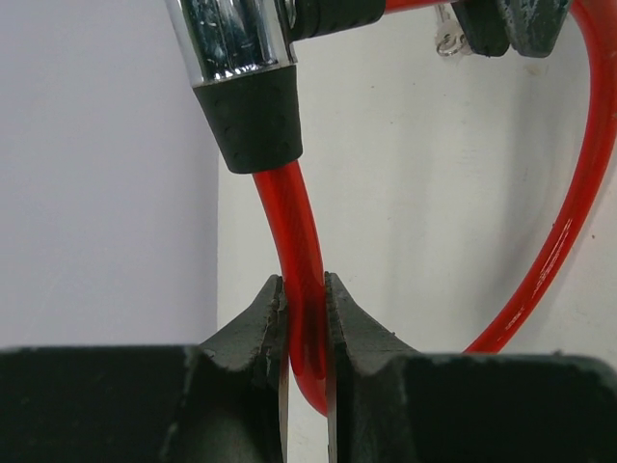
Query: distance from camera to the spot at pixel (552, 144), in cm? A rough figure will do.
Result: It's roughly 22 cm from the lens.
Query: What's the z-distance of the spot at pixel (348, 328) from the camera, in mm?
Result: 89 mm.
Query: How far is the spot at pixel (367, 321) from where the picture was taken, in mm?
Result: Approximately 94 mm.
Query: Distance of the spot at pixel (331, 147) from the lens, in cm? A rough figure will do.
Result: Somewhere near 36 cm.
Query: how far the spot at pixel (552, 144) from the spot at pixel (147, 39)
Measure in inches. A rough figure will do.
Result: approx 20 in
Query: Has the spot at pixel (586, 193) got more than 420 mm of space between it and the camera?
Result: no
